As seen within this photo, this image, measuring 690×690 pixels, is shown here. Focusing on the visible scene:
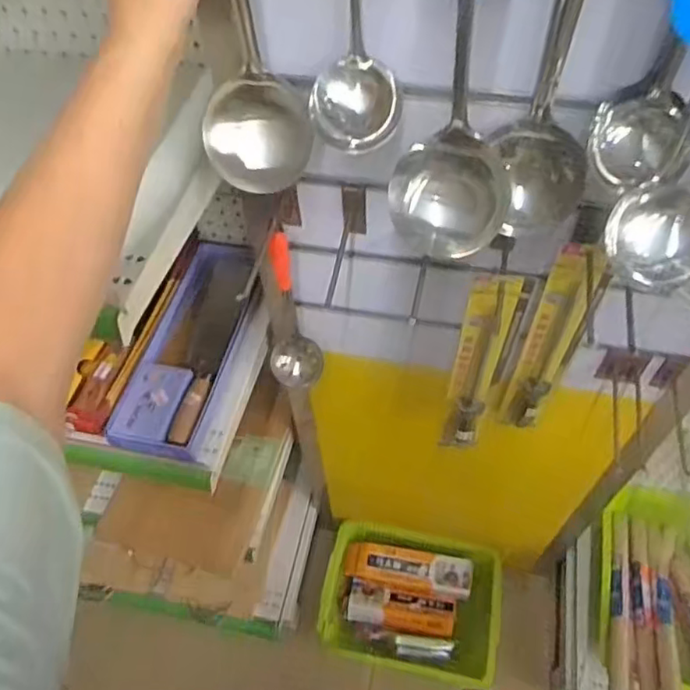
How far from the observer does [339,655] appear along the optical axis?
1.304 metres

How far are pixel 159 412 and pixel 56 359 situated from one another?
43.8 cm

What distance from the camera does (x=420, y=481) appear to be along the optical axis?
144.8 cm

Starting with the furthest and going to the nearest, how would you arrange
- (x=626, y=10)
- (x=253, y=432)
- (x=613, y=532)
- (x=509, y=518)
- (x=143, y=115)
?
(x=509, y=518)
(x=613, y=532)
(x=253, y=432)
(x=626, y=10)
(x=143, y=115)

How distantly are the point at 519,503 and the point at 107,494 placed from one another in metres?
0.866

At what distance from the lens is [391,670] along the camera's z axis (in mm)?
1291

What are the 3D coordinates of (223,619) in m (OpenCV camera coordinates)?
(-0.254, 0.572, 1.251)

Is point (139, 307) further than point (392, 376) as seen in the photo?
No

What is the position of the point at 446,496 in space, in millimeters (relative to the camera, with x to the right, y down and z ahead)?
(238, 356, 1427)

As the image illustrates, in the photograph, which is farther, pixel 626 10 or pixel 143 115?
pixel 626 10

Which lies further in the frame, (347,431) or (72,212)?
(347,431)

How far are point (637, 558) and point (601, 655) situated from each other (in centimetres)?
20.4

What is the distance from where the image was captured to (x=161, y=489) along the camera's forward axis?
106.0cm

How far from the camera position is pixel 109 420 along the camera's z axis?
2.442 feet

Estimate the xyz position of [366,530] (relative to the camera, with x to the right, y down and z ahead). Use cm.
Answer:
(4.8, 42.9, 139.5)

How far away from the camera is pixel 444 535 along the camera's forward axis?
4.692 feet

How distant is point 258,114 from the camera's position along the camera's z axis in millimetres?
502

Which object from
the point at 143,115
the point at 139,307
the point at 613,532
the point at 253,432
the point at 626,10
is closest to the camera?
the point at 143,115

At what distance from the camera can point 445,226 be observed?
0.480m

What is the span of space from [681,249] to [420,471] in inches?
43.70

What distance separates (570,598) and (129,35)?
1.321m

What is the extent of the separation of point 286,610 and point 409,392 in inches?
21.87

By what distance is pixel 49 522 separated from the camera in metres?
0.286
